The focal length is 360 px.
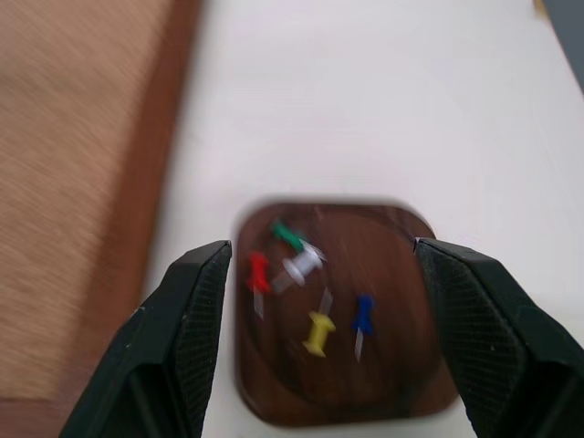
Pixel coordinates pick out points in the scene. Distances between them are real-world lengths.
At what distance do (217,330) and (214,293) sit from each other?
0.033 ft

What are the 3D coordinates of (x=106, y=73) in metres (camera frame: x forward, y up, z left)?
(0.174, 0.071, 0.090)

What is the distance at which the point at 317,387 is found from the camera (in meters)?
0.125

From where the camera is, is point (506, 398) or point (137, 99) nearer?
point (506, 398)

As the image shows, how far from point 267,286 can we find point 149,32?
154mm

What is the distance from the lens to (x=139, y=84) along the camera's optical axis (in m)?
0.174

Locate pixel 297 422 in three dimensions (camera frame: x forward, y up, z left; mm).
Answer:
(121, -70, -3)

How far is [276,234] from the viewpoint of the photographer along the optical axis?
14.9 centimetres

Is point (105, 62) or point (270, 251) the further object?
point (105, 62)

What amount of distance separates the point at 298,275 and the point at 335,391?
4.4 centimetres

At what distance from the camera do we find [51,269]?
0.127m

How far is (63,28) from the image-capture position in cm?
18.4

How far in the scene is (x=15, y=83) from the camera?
0.536 ft

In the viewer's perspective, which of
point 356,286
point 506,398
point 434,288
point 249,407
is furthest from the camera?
point 356,286

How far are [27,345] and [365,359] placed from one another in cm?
11.6

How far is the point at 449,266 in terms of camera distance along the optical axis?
8.4cm

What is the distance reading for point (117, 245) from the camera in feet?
0.436
